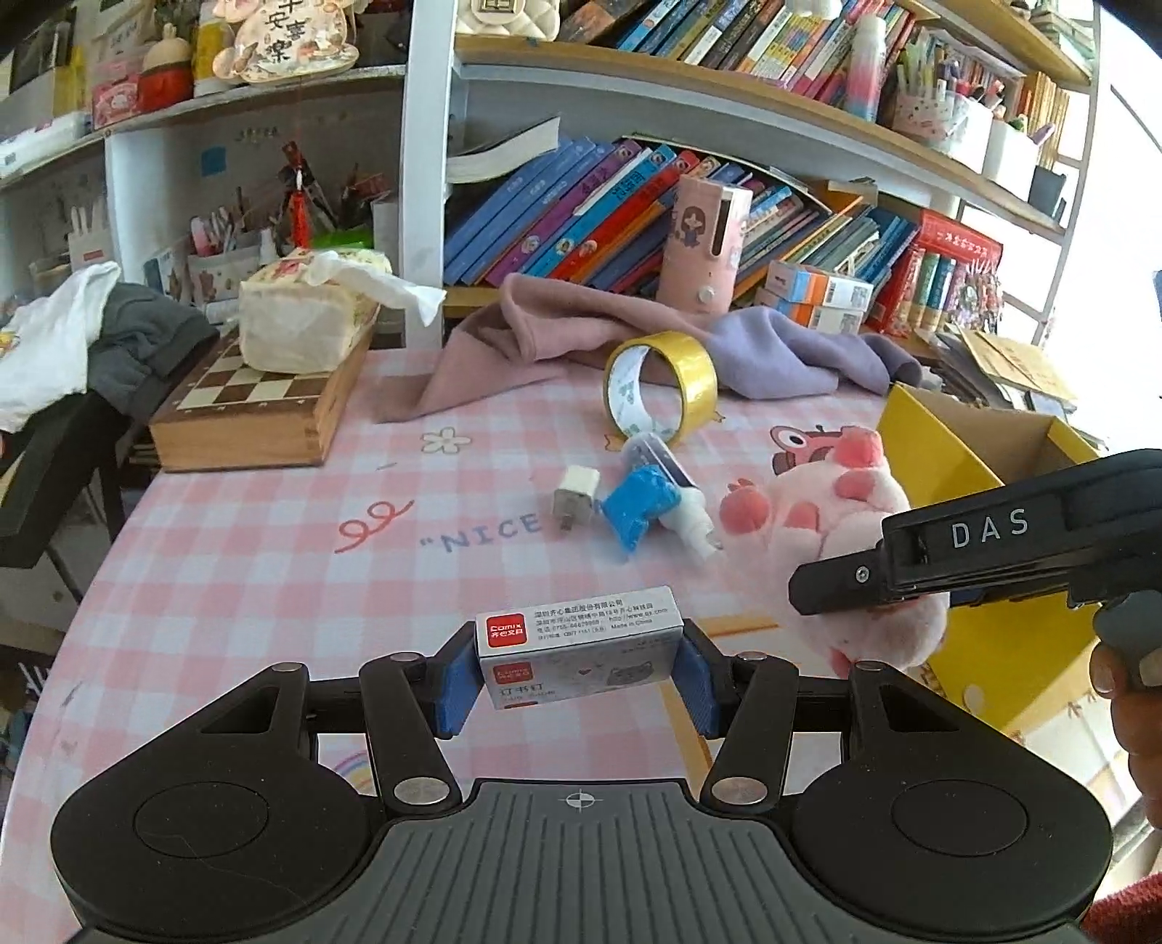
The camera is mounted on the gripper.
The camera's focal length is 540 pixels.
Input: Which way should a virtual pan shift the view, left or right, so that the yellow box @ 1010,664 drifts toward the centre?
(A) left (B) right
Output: (B)
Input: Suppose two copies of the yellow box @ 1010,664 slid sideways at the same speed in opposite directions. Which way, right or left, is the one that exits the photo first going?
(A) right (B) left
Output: (A)
